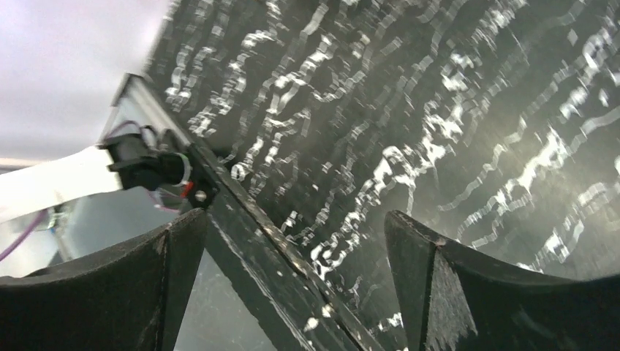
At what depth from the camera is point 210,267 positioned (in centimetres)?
58.7

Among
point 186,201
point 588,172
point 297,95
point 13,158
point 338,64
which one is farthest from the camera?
point 13,158

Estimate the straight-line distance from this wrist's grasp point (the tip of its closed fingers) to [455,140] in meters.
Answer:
0.296

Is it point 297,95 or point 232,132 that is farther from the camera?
point 232,132

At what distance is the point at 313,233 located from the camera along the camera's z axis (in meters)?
0.475

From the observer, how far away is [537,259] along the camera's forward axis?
33.3cm

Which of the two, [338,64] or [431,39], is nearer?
[431,39]

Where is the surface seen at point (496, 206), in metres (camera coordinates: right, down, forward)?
(0.208, 0.031, 0.353)

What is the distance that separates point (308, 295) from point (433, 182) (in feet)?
0.818

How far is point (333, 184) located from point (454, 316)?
379mm

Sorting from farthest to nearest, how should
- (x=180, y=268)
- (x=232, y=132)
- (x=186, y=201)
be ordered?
(x=186, y=201), (x=232, y=132), (x=180, y=268)

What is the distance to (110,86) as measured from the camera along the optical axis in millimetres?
721

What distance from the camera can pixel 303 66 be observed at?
48.6 cm

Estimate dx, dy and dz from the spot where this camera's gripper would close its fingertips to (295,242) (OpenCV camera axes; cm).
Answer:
(-1.5, 8.1, 34.2)

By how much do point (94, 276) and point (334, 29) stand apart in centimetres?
46.3

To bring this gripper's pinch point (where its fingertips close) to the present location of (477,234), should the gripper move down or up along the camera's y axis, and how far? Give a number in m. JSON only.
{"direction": "down", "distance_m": 0.046}

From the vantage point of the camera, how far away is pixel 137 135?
1.742 feet

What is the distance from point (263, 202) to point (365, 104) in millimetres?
227

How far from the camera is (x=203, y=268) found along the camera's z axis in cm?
59.7

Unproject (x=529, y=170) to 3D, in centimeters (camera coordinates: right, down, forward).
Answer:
(23.5, -0.9, 33.7)

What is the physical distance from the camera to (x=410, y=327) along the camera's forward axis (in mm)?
114

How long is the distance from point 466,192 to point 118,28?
0.724 meters

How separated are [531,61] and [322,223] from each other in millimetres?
320

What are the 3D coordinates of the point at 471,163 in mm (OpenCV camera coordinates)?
(186, -18, 366)

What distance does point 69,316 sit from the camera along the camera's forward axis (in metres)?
0.064

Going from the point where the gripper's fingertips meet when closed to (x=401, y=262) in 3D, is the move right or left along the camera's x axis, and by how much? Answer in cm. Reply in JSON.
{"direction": "right", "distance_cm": 4.3}

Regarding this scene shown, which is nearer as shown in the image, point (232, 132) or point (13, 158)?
point (232, 132)
